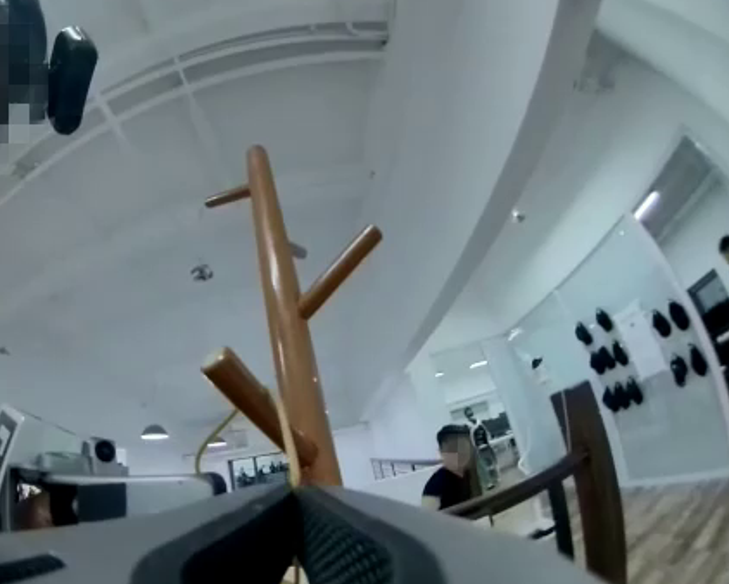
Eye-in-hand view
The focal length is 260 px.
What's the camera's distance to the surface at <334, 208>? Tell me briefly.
The surface at <334, 208> sits 9.2 feet from the camera.

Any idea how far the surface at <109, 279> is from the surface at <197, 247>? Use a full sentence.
Measured in 3D, the distance from the surface at <109, 279> to the surface at <197, 247> is 4.0 feet.

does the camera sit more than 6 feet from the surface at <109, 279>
yep

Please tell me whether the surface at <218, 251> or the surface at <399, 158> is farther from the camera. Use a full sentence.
Of the pair the surface at <218, 251> and the surface at <399, 158>, the one farther out is the surface at <218, 251>.

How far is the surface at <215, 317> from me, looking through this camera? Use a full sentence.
The photo places the surface at <215, 317> at a depth of 11.1 feet.

